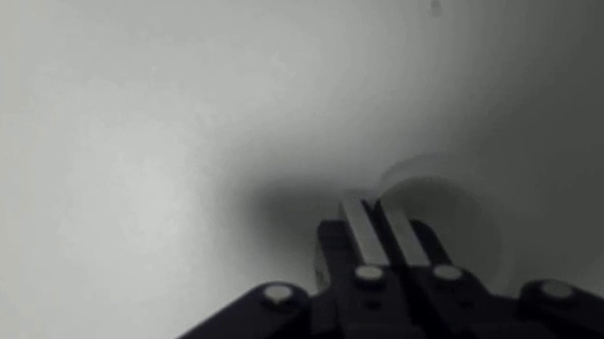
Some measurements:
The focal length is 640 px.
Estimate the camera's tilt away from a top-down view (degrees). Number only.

12

